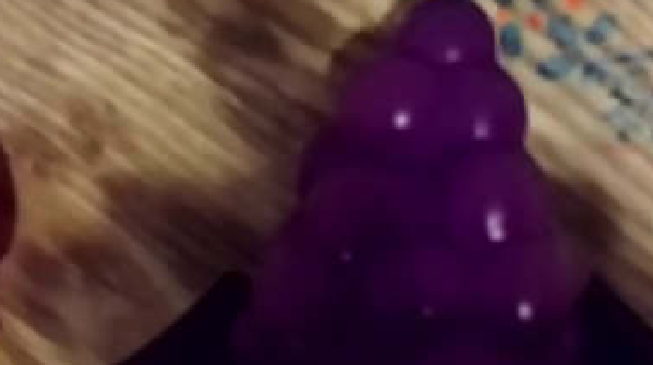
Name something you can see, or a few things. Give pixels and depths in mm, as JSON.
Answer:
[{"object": "round wooden board", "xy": [165, 31], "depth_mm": 135}]

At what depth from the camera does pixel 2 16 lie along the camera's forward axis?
0.139 m

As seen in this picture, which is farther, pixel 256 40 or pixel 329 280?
pixel 256 40

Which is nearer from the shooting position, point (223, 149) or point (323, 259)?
point (323, 259)

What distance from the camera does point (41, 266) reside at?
15.7cm

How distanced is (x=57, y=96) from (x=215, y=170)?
0.042 metres

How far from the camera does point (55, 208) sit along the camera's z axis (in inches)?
5.98

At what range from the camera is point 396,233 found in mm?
98

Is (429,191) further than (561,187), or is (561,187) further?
(561,187)

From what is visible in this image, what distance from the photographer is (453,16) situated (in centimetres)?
10.6

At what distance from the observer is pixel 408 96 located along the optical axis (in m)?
0.103

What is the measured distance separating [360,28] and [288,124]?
0.025 metres

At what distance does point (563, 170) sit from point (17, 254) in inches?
5.19

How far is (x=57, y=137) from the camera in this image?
147 millimetres

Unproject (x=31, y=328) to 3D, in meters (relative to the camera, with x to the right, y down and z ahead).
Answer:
(-0.079, 0.038, 0.161)

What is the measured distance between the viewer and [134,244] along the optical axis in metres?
0.151

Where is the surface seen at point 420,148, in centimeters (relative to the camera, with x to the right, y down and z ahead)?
(1.5, -0.5, 10.2)

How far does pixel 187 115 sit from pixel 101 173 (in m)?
0.026
